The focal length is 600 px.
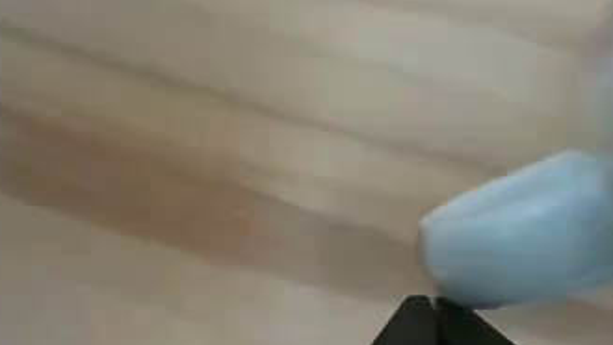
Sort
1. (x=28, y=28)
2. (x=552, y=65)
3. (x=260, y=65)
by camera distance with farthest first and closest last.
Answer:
(x=28, y=28) → (x=260, y=65) → (x=552, y=65)

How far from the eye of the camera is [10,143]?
0.21 m

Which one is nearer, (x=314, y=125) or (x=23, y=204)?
(x=314, y=125)

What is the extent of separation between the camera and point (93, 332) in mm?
203

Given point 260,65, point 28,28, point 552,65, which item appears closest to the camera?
point 552,65

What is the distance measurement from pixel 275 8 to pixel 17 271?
4.78 inches

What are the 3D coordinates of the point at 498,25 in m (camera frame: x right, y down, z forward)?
(0.054, -0.041, 0.167)

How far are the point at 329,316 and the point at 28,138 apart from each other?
0.370 ft

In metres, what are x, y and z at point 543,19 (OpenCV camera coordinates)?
(0.066, -0.042, 0.163)

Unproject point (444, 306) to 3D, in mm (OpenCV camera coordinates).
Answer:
(23, 22, 97)

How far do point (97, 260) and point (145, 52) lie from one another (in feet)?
0.22

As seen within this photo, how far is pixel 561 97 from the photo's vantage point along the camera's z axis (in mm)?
162

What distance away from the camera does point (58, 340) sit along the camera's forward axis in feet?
0.68

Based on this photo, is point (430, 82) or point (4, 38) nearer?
point (430, 82)

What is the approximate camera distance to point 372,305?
0.585 feet

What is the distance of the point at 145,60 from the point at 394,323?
0.443 feet

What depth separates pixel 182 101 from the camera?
0.19 meters

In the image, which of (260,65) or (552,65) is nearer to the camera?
(552,65)

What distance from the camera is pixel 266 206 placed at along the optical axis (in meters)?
0.19

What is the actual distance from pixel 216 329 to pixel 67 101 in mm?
86

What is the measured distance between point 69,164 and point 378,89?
10.2cm

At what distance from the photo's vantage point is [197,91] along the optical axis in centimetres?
19.1

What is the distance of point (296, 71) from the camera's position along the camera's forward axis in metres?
0.18
